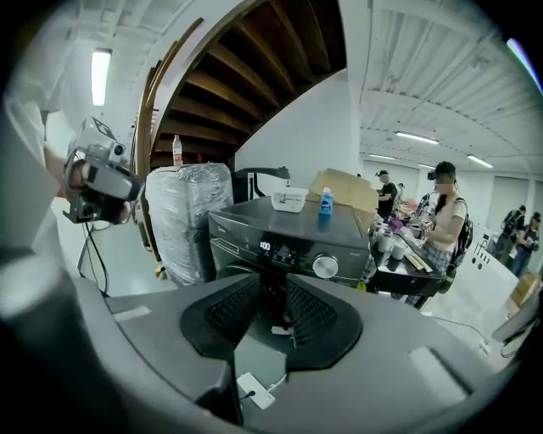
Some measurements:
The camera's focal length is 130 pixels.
1. Measure the straight-line distance from the shiny metallic dial located at (324,266) to the black washing machine located at (254,223).
25.2 cm
2. The black washing machine located at (254,223) vs the point at (297,113), which is nearer the lens?
The black washing machine located at (254,223) is the nearer one.
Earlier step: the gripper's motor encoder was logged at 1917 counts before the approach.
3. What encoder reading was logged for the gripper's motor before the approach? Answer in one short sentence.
The encoder reading was 1917 counts.
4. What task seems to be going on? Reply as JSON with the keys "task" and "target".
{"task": "moving a gripper towards an appliance, perhaps to operate it", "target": "dark front-panel appliance with a round dial"}
5. When you look at this picture and think about how far things are from the camera, which would you say is nearer, the point at (371,123) or the point at (208,189)?
Closer: the point at (208,189)
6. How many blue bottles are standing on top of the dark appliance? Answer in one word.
One
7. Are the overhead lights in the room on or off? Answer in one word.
On
